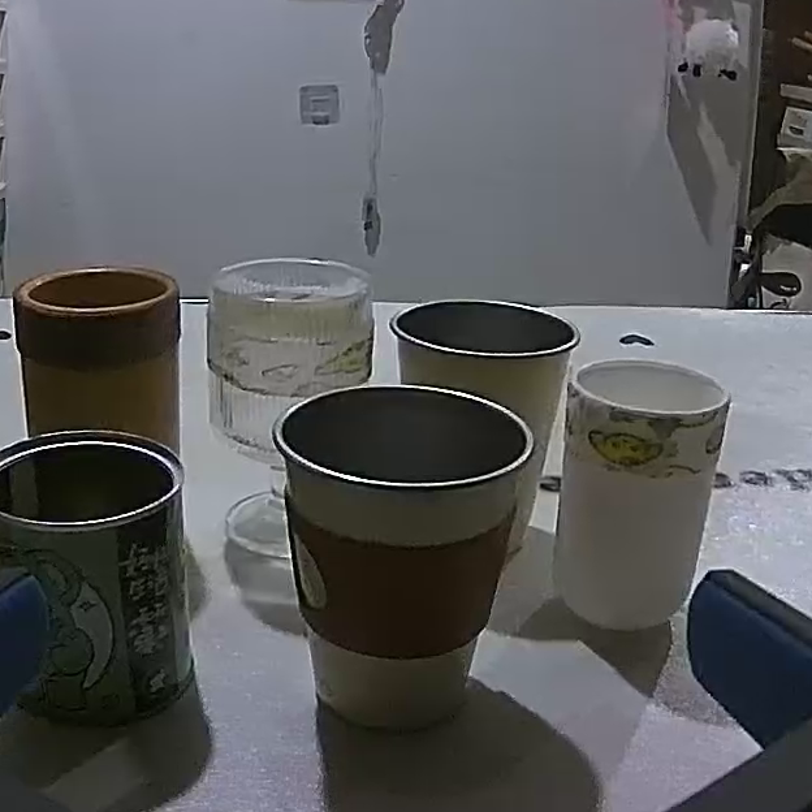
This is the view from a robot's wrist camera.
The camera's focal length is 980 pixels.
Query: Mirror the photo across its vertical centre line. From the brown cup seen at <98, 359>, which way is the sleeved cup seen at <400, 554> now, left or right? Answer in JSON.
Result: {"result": "left"}
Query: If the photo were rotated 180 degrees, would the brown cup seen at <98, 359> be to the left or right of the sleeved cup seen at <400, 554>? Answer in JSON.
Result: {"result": "right"}
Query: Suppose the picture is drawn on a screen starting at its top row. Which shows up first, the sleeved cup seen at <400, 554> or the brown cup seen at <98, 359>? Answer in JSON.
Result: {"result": "the brown cup"}
